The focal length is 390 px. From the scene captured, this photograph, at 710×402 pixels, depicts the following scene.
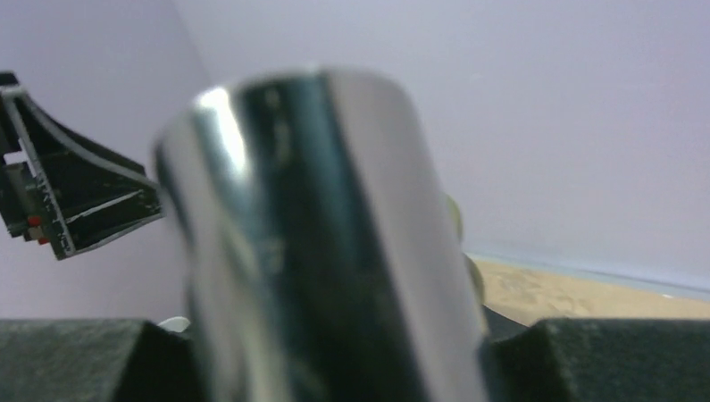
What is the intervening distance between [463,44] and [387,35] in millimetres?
105

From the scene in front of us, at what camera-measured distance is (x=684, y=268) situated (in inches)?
20.65

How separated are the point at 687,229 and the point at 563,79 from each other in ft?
0.857

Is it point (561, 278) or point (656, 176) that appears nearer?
point (656, 176)

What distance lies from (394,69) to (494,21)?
14.7 centimetres

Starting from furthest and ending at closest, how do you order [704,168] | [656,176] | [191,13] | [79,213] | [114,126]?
1. [191,13]
2. [114,126]
3. [656,176]
4. [704,168]
5. [79,213]

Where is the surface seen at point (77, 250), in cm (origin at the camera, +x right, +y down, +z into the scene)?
(-17.5, 3.1, 24.3)

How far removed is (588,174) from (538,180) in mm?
65

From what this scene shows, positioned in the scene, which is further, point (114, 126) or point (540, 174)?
point (114, 126)

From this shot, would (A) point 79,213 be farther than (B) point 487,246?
No

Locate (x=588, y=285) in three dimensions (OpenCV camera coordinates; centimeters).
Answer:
(34.6, 12.5, 56.0)

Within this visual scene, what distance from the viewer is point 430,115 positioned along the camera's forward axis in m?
0.571

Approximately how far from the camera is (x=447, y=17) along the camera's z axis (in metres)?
0.476

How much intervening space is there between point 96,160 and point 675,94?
54.2 cm

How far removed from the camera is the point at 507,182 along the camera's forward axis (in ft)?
1.891

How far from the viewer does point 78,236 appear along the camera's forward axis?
24.6cm

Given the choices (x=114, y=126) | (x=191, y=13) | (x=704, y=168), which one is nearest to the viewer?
(x=704, y=168)

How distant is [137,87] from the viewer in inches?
24.46

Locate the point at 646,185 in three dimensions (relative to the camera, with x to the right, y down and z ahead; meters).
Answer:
(0.371, -0.020, 0.484)

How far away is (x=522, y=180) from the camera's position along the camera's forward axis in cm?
56.3

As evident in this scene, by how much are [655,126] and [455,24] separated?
0.853 feet

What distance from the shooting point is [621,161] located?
48.0cm

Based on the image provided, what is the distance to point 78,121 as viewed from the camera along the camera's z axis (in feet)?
1.826
